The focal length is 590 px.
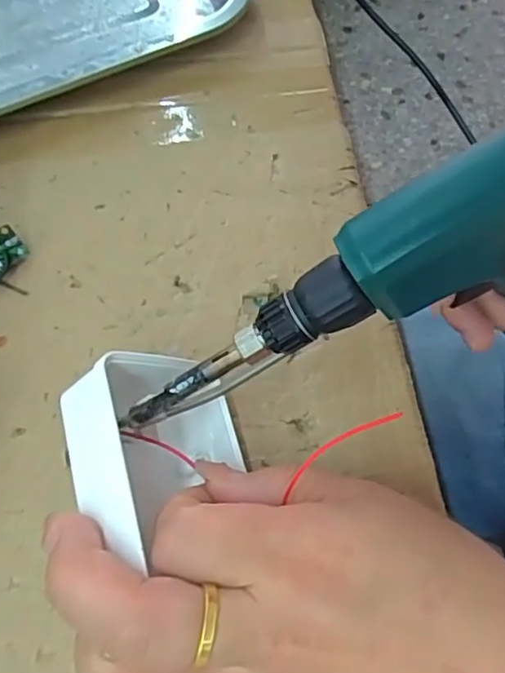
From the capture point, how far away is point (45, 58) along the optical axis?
33.5cm

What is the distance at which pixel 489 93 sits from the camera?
1330 millimetres

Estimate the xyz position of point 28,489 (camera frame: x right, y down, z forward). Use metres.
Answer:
(-0.078, 0.054, 0.248)

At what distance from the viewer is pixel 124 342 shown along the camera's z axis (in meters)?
0.265

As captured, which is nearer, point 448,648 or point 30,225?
point 448,648

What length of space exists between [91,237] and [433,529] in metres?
0.199

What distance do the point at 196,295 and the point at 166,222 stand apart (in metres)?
0.043

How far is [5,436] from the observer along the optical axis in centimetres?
25.7

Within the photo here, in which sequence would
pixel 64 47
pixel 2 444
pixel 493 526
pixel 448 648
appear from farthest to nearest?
pixel 493 526, pixel 64 47, pixel 2 444, pixel 448 648

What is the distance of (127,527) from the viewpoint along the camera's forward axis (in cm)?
18.0

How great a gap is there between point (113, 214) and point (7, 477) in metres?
0.121

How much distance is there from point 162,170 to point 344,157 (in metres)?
0.091

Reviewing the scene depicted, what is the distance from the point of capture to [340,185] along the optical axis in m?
0.283

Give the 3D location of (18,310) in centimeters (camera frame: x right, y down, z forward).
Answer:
(-9.5, -1.5, 27.8)

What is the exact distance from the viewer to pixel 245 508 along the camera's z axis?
0.178 meters

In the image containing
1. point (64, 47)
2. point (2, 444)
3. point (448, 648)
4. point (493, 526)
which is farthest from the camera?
point (493, 526)

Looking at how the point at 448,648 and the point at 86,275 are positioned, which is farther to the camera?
the point at 86,275

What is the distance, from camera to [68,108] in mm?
321

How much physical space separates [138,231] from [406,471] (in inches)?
6.43

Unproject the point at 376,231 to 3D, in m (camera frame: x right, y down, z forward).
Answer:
(0.040, -0.034, 0.176)

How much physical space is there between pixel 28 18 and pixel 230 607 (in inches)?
13.20

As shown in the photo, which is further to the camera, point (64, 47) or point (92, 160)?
point (64, 47)

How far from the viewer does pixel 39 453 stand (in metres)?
0.252
